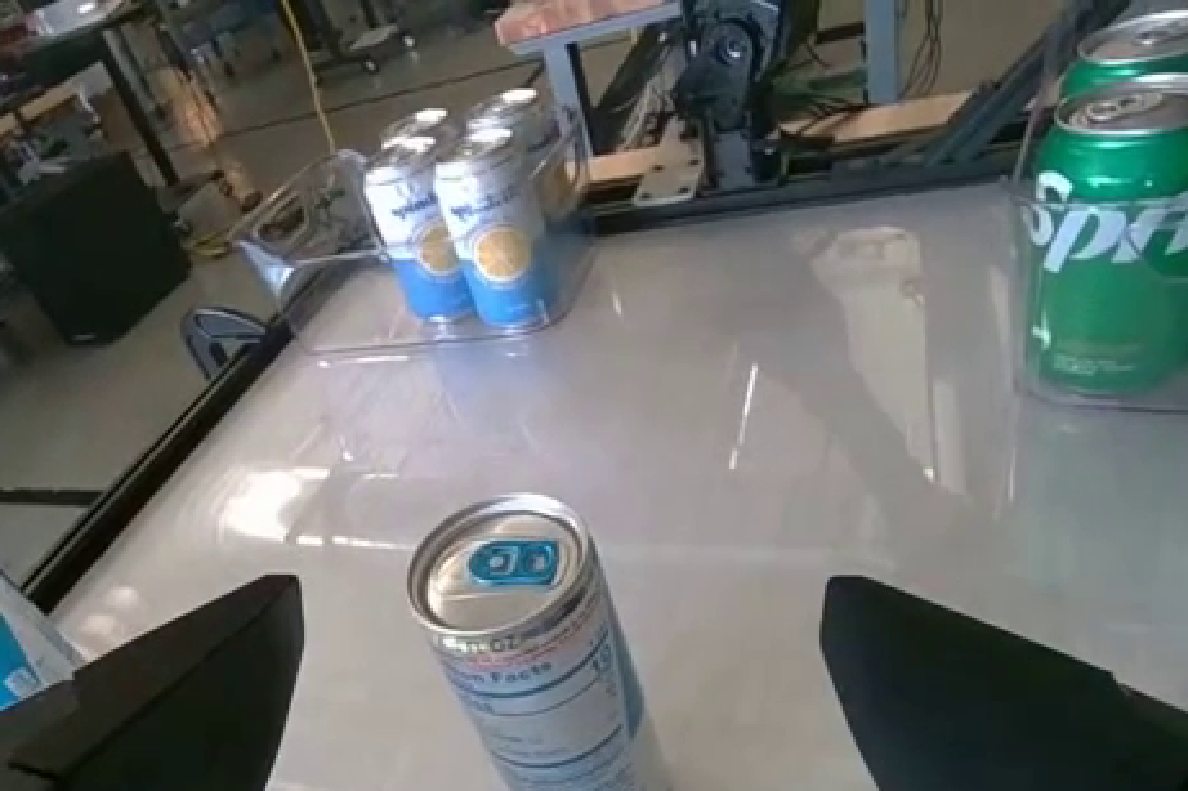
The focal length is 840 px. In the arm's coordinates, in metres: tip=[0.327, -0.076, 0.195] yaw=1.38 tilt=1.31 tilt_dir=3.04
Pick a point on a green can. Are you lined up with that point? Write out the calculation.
Green can: pixel (1137, 158)
Where the gripper would land if it went straight down: below the image
Offset right in the image ≈ 0.216 m
Offset up in the image ≈ 0.243 m
Image right, in the arm's axes = (cos(yaw), sin(yaw)) = (cos(1.38), sin(1.38)) = (0.190, 0.982)
Image up, in the arm's axes = (-sin(yaw), cos(yaw)) = (-0.982, 0.190)
Move = offset right * image right + offset up * image up = 0.216 * (0.190, 0.982) + 0.243 * (-0.982, 0.190) = (-0.198, 0.258) m
New position = tip + move = (0.327, -0.076) + (-0.198, 0.258) = (0.129, 0.182) m
Length of the move = sqrt((-0.198)^2 + 0.258^2) = 0.325 m
Lined up (within 0.02 m)? 0.325 >= 0.02, so no
